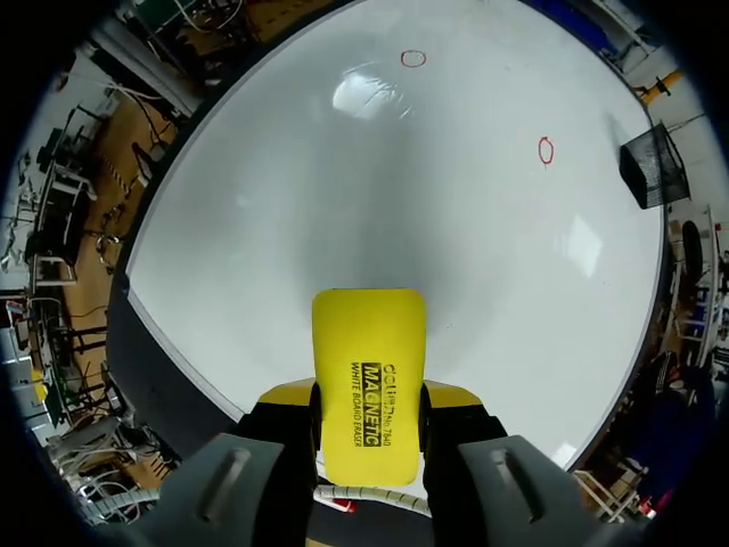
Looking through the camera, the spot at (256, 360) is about 16.3 cm away.
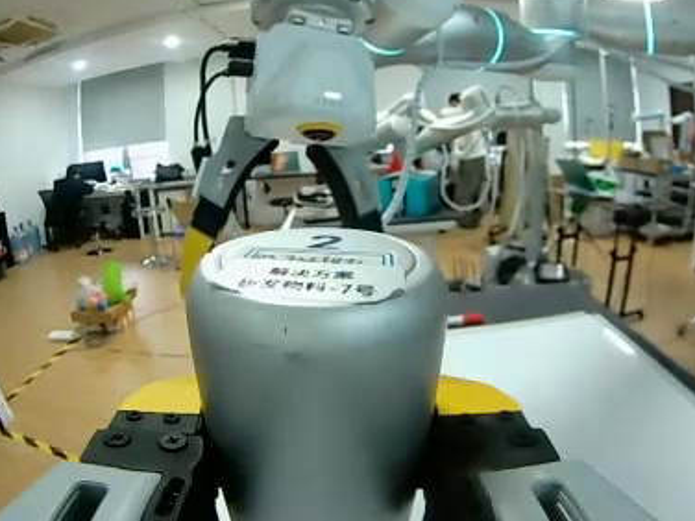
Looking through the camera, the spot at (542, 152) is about 203.2 cm away.
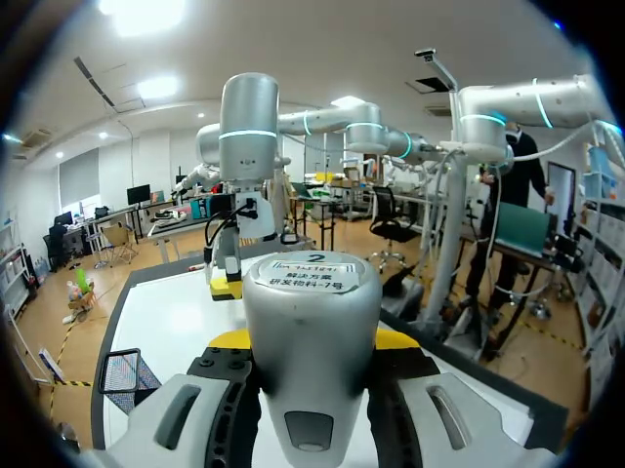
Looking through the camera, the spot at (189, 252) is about 228.3 cm away.
